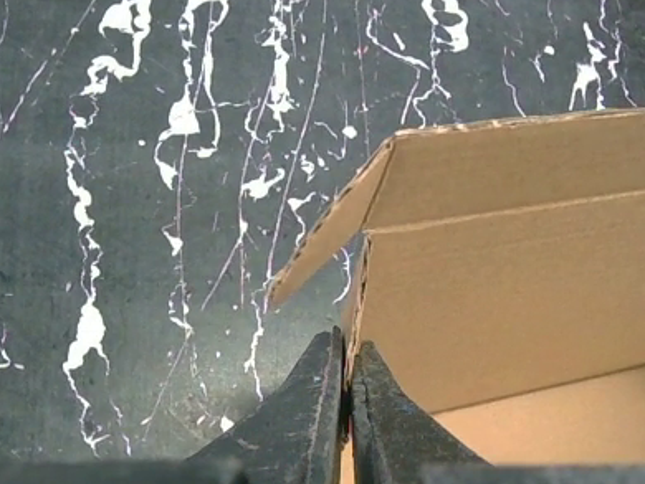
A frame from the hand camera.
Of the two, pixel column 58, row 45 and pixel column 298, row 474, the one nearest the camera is pixel column 298, row 474.
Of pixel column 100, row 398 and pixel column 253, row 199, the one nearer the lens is pixel column 100, row 398.
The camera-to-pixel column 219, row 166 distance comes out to 306 millimetres.
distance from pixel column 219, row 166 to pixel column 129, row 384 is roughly 106 millimetres
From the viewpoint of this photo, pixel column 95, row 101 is 305 millimetres away.
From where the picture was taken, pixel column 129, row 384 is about 264 millimetres away.
